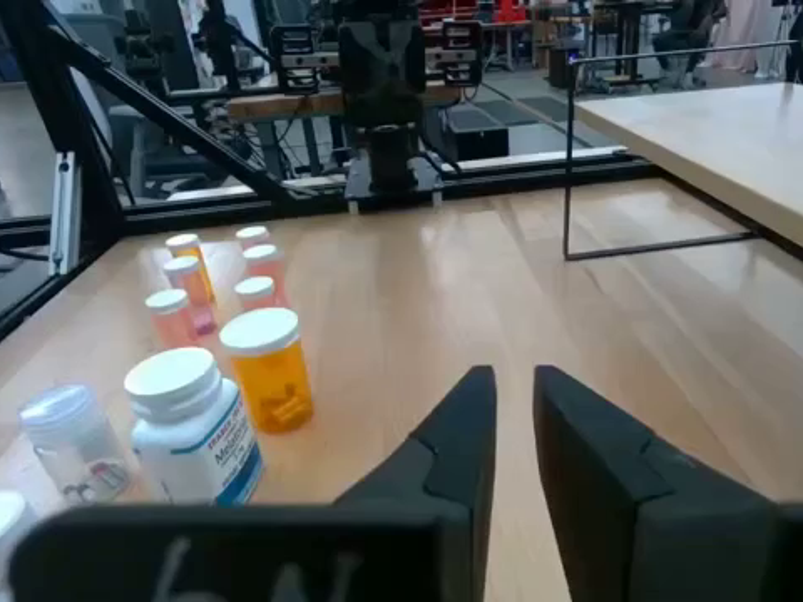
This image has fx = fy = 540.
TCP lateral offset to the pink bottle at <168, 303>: 21.5 cm left
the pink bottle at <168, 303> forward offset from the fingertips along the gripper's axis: 24.4 cm
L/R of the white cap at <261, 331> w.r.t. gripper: left
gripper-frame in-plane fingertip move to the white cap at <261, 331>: 13.0 cm left, 7.2 cm down
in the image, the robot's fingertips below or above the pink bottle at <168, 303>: below
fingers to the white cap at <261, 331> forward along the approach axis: 19.0 cm
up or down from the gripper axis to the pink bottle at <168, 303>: down
